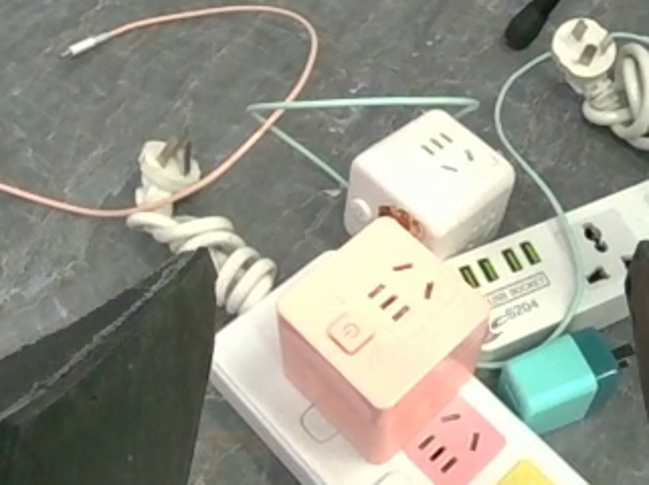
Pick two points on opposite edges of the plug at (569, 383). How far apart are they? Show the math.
True span ≈ 3.5 cm
Endpoints: (550, 342), (584, 416)
Apparent span = sqrt((584 - 550)^2 + (416 - 342)^2) = 81 px
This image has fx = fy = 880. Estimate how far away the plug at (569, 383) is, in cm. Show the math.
Depth = focal length * true span / apparent span = 880 * 3.5 / 81 = 38.0 cm
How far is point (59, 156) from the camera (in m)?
0.460
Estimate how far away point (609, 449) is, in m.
0.387
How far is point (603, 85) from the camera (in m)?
0.484
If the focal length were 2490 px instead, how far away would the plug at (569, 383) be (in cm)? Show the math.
Depth = focal length * true span / apparent span = 2490 * 3.5 / 81 = 107.6 cm
